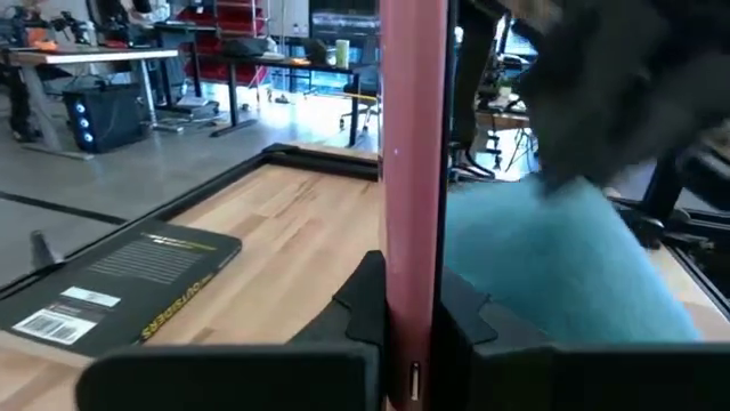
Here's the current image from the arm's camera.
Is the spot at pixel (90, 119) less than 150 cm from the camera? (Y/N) N.
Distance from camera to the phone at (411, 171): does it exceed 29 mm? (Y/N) Y.
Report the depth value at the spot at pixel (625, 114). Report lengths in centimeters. Approximately 13.5 cm.
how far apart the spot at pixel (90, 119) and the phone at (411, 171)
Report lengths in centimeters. Approximately 380.9 cm.
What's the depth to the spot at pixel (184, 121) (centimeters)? Approximately 393.4 cm.
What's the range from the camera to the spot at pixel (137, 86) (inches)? Approximately 133.6 in.
